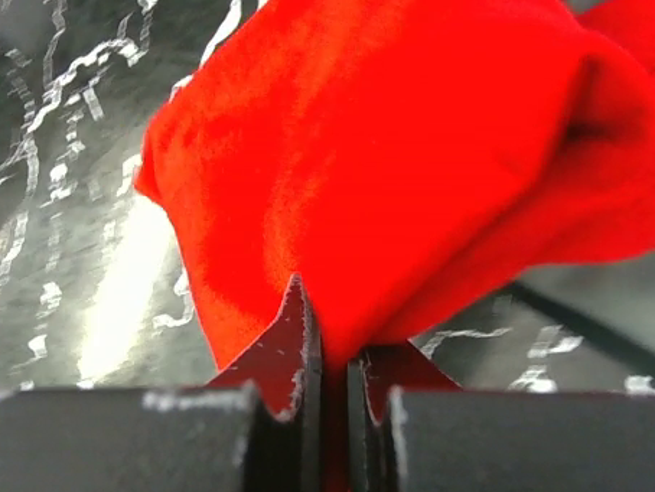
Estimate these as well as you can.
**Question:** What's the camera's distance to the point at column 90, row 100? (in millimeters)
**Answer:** approx. 312 millimeters

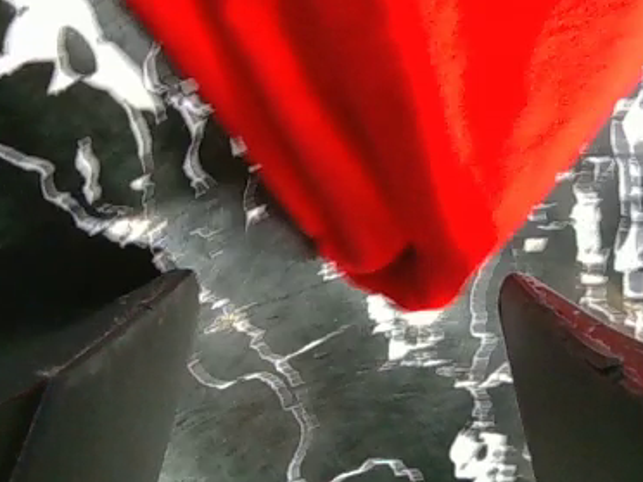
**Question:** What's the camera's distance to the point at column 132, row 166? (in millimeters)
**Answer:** approx. 135 millimeters

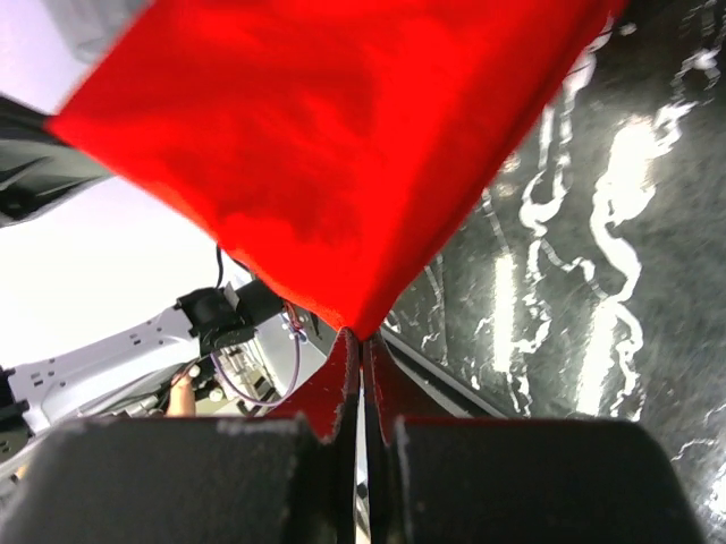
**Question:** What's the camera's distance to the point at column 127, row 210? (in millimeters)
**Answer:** approx. 791 millimeters

